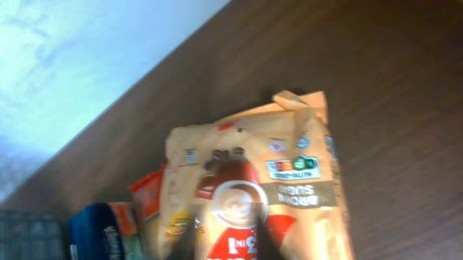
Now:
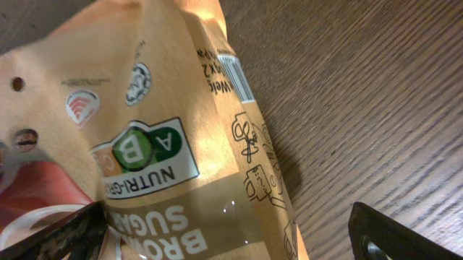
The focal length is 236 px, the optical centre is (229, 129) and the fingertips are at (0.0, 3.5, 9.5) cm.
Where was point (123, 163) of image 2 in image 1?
[295, 167]
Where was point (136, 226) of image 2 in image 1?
[290, 190]
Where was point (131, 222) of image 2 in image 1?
[287, 189]
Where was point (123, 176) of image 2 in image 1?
[292, 171]
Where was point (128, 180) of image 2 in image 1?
[293, 173]
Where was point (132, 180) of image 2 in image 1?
[295, 173]
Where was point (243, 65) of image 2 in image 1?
[335, 143]
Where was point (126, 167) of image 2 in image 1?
[296, 168]
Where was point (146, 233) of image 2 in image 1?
[294, 193]
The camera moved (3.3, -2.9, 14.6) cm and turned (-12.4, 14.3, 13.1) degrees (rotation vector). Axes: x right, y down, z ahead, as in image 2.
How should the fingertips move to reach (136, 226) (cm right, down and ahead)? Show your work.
In image 1: (290, 190)
Lens distortion: small
Without the rotation = (290, 190) rotated by (12.4, -14.3, -13.1) degrees = (235, 129)
Shift in x = 235 - 136 = 99 px
Pixels from centre = 235 - 229 = 6 px
Depth = (focal length * move right - pixels from centre * move ahead) / shift = (236 * 3.3 - 6 * 14.6) / 99 = (778.8 - 87.6) / 99 = 691.2 / 99 = 7.0 cm
Right of the camera = (x - centre x) * depth / focal length = (136 - 229) * 7.0 / 236 = -2.8 cm
Down from the camera = (y - centre y) * depth / focal length = (226 - 129) * 7.0 / 236 = 2.9 cm
From the fingertips = (right, down, depth) - fingertips = (-2.8, 2.9, 7.0) - (0.0, 3.5, 9.5) = (-2.8, -0.6, -2.5) cm
Would the fingertips close on that exact spot? maybe
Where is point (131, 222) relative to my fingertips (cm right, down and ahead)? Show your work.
In image 1: (287, 189)
Lens distortion: small
Without the rotation = (287, 189) rotated by (12.4, -14.3, -13.1) degrees = (232, 129)
Shift in x = 232 - 131 = 101 px
Pixels from centre = 232 - 229 = 3 px
Depth = (focal length * move right - pixels from centre * move ahead) / shift = (236 * 3.3 - 3 * 14.6) / 101 = (778.8 - 43.8) / 101 = 735 / 101 = 7.3 cm
Right of the camera = (x - centre x) * depth / focal length = (131 - 229) * 7.3 / 236 = -3.0 cm
Down from the camera = (y - centre y) * depth / focal length = (222 - 129) * 7.3 / 236 = 2.9 cm
From the fingertips = (right, down, depth) - fingertips = (-3.0, 2.9, 7.3) - (0.0, 3.5, 9.5) = (-3.0, -0.6, -2.2) cm
Would the fingertips close on that exact spot? maybe
